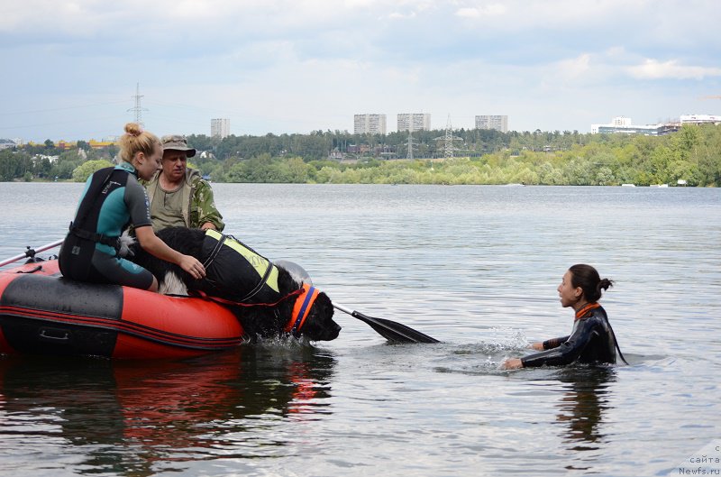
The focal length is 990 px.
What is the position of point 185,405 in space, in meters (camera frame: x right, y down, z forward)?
(-1.31, 1.24, 7.39)

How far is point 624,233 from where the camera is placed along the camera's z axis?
31781mm

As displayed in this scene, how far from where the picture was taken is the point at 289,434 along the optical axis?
259 inches

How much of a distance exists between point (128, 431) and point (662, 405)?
392 cm

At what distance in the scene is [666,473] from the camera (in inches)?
225

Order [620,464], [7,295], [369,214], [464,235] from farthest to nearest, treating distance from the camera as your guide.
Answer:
[369,214] → [464,235] → [7,295] → [620,464]

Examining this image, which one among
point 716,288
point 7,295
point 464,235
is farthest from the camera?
point 464,235

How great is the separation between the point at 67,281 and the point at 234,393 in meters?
1.94

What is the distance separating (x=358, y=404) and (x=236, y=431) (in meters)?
1.20

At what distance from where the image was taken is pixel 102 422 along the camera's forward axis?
681cm

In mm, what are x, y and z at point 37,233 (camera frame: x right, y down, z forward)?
(-9327, -130, 28578)

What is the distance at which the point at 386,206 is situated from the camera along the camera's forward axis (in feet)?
209

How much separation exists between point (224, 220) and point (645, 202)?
1670 inches

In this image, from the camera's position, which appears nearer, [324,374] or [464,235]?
[324,374]

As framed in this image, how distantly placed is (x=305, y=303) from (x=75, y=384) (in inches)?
98.3

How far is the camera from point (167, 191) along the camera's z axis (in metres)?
9.96

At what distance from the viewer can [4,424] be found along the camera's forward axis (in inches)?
264

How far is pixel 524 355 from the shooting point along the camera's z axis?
9.37 m

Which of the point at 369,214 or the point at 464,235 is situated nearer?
the point at 464,235

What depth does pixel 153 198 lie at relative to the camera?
9984mm

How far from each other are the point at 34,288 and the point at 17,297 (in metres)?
0.16

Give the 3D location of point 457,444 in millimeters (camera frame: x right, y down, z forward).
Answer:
(620, 1316, 6340)

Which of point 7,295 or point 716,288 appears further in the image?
point 716,288
